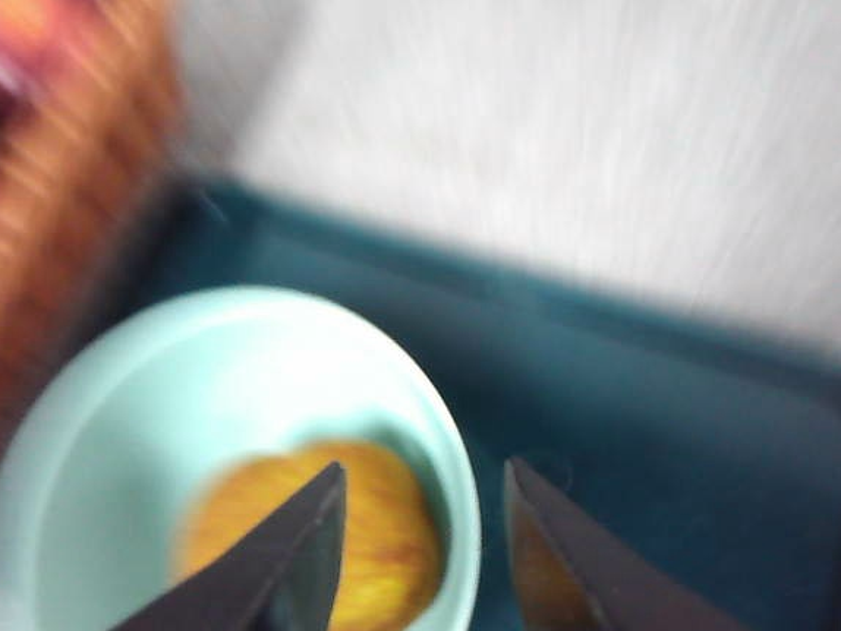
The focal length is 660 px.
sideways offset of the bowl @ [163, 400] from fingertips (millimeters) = left by 75
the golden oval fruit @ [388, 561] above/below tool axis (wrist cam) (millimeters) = down by 41
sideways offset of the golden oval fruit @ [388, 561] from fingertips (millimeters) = left by 9
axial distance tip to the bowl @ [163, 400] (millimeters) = 64
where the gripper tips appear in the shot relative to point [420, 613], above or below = above
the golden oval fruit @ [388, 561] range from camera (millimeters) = 162
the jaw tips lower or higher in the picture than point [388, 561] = higher
